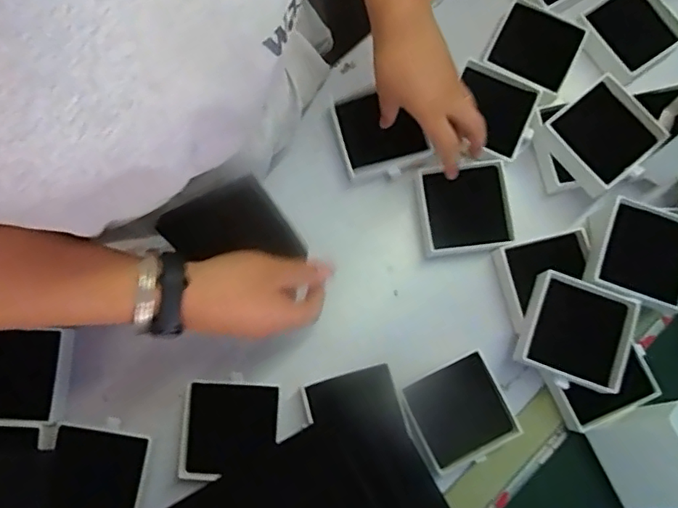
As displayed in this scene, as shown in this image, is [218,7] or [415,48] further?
[415,48]

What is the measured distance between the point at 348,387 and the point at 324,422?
0.126 feet

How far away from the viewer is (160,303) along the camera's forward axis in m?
0.37

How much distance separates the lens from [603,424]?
1.718 ft

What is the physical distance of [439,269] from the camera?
22.80 inches

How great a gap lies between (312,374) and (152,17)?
375 millimetres

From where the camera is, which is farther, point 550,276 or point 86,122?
point 550,276

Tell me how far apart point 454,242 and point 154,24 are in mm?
376

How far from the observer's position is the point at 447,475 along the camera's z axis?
1.693 ft

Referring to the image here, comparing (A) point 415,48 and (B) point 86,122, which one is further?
(A) point 415,48

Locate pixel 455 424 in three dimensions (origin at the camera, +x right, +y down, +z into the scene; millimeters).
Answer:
(112, 164, 528)

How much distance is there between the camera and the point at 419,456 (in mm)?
503

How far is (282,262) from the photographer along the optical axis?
0.42 m

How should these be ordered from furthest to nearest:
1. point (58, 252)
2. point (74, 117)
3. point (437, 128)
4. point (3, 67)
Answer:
point (437, 128), point (58, 252), point (74, 117), point (3, 67)

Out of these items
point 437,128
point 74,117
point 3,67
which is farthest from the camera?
point 437,128

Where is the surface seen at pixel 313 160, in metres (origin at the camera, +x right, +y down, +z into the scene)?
(-0.027, -0.100, 0.592)

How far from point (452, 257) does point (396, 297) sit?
0.07 metres

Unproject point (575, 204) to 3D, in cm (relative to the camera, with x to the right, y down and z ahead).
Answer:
(25.2, -5.3, 58.7)

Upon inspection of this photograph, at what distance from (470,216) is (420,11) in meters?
0.20

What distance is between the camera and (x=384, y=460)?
0.50 m

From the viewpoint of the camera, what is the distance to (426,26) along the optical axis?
17.99 inches

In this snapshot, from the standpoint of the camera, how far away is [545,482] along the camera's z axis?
22.31 inches

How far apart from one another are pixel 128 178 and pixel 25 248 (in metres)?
0.13
